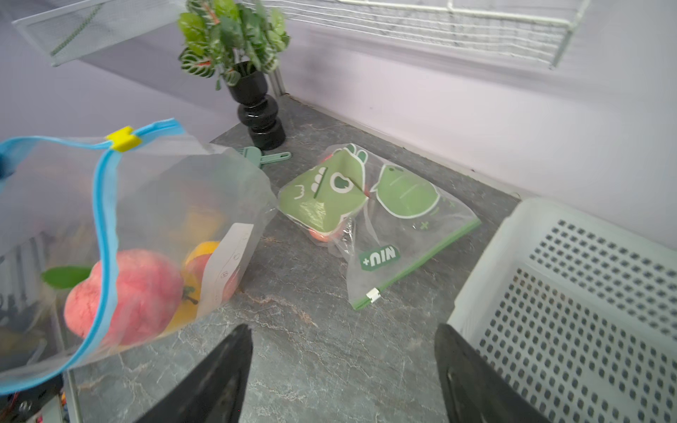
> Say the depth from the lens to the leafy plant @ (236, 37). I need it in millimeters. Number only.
441
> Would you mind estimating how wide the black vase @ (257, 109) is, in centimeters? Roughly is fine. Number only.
10
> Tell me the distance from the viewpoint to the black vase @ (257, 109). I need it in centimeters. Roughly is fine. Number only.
58
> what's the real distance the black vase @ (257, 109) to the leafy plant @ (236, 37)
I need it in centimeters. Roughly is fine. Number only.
15
